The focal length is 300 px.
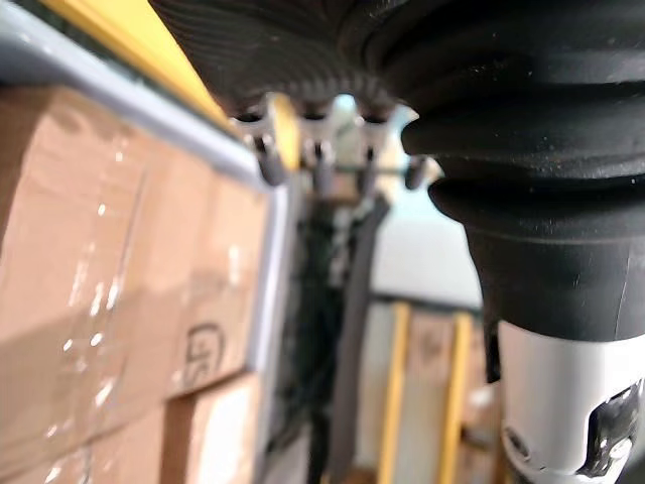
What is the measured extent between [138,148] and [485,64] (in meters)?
0.27

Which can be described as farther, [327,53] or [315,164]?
[315,164]

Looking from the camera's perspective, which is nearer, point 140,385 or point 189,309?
point 140,385

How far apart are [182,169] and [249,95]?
223mm

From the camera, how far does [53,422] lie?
0.21 meters

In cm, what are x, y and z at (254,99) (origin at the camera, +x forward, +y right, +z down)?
(10.3, -2.6, -5.2)

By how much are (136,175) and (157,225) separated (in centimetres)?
4.6

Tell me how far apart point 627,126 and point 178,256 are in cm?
32.2

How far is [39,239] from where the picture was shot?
18.7 cm

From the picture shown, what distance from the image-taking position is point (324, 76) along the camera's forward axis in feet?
0.29

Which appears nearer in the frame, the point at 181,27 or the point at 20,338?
the point at 181,27

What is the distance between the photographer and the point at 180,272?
0.31 m

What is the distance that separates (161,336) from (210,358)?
0.09m

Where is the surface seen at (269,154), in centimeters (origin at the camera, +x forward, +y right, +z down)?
(15.0, -3.1, -4.8)

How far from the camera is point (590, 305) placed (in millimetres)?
58

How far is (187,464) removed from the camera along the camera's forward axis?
344 millimetres

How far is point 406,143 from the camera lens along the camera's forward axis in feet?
0.21

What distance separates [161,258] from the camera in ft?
0.92

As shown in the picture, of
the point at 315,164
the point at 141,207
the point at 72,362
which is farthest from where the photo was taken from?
the point at 141,207

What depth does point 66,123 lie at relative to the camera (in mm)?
188

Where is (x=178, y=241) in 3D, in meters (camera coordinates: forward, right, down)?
(0.298, -0.149, -0.011)

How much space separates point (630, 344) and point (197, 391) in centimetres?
39.2

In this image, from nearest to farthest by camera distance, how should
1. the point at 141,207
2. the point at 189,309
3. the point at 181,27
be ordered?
1. the point at 181,27
2. the point at 141,207
3. the point at 189,309
